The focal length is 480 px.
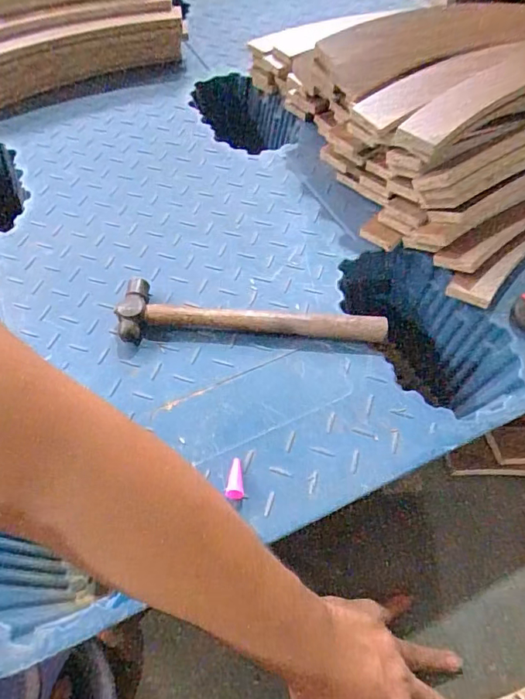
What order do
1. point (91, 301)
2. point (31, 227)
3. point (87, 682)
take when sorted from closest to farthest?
point (87, 682), point (91, 301), point (31, 227)

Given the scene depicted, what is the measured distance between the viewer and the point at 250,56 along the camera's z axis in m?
0.820

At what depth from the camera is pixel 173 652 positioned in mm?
467

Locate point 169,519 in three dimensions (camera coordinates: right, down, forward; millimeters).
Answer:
(-48, 88, 249)

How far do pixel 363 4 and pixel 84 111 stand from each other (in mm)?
747

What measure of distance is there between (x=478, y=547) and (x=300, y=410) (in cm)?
25.6

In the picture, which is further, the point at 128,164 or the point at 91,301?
the point at 128,164

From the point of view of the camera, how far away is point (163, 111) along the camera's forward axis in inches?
30.19

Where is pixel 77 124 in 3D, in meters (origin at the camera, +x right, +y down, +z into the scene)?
(-0.283, -0.345, 0.738)

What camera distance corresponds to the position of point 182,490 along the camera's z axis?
0.844 feet

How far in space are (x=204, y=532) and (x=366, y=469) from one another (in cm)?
20.8

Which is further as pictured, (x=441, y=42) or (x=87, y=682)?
(x=441, y=42)

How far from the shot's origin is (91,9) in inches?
32.28

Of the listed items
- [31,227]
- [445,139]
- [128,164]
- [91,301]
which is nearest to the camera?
[445,139]

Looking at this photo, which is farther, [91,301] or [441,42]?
[441,42]

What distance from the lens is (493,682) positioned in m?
0.446

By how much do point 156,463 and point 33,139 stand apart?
688 millimetres

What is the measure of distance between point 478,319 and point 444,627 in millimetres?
317

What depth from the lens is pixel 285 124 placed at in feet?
2.620

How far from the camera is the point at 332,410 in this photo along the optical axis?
46.3cm

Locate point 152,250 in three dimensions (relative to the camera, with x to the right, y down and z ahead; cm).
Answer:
(-13.6, -12.3, 59.8)

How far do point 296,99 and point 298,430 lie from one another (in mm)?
528

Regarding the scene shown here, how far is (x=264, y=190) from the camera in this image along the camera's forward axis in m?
0.656
